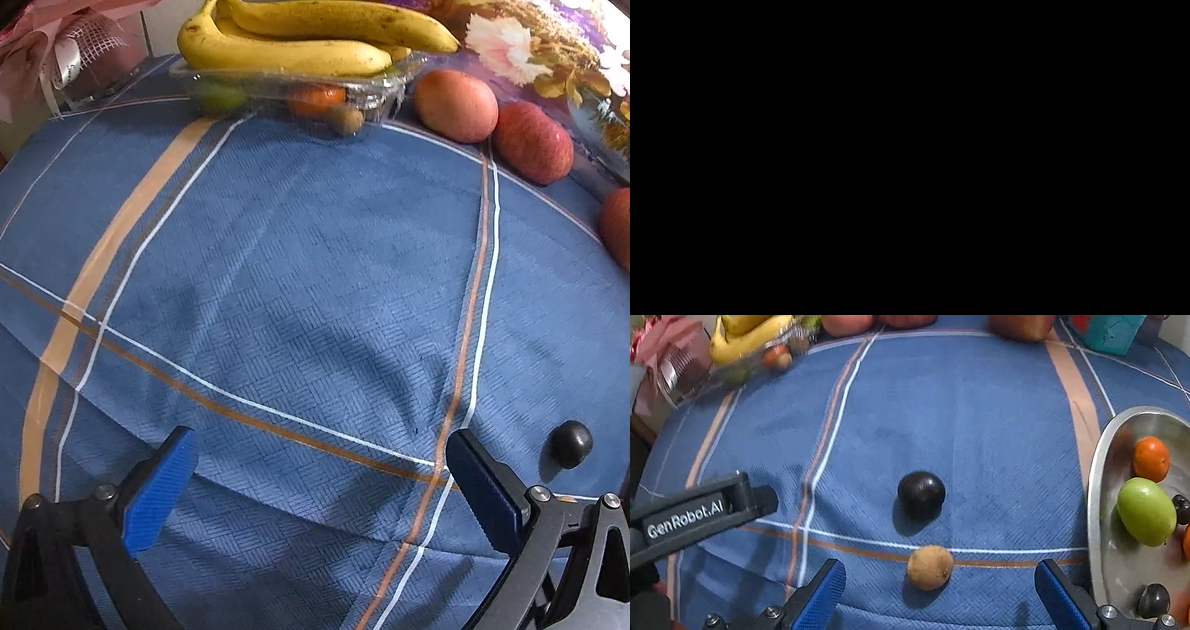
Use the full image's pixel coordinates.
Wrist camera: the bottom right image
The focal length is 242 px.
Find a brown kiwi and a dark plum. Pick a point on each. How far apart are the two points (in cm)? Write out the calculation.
Brown kiwi: at (930, 567), depth: about 12.1 cm
Dark plum: at (921, 495), depth: about 13.6 cm
Offset in the image plane: about 3.8 cm
Depth offset = 13.6 - 12.1 = 1.5 cm
Straight-line distance = sqrt(offset in the image plane^2 + depth offset^2) = sqrt(3.8^2 + 1.5^2) = 4.1 cm
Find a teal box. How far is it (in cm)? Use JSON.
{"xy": [1105, 322], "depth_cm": 16.7}
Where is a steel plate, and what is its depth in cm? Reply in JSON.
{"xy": [1113, 443], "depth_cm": 12.9}
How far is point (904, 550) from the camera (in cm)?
14.2
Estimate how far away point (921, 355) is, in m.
0.205
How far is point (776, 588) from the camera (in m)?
0.135
